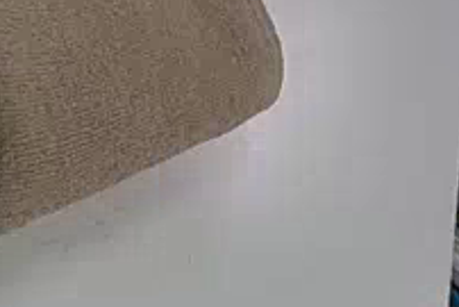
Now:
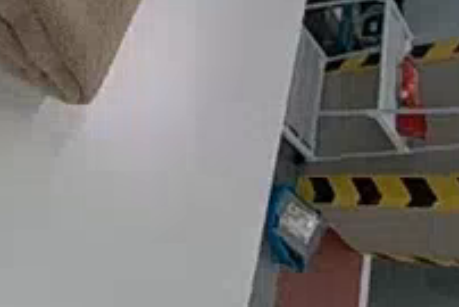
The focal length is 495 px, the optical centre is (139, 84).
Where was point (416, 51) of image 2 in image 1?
out of view
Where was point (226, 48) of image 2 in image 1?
[392, 48]
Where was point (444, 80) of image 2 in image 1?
out of view
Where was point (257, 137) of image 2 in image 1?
[436, 141]
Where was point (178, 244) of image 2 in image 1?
[363, 250]
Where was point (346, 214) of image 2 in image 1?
out of view
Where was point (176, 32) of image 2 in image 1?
[339, 33]
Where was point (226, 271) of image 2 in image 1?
[417, 284]
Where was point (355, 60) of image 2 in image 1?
out of view
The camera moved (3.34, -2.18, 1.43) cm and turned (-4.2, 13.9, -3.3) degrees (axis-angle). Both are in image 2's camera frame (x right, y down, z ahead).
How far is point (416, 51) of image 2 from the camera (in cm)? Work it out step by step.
Match in image 1: out of view, so can't triangulate
Depth by eye: about 214.3 cm
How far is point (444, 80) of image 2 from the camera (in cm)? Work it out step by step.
Match in image 1: out of view, so can't triangulate
Depth by eye: about 199.4 cm
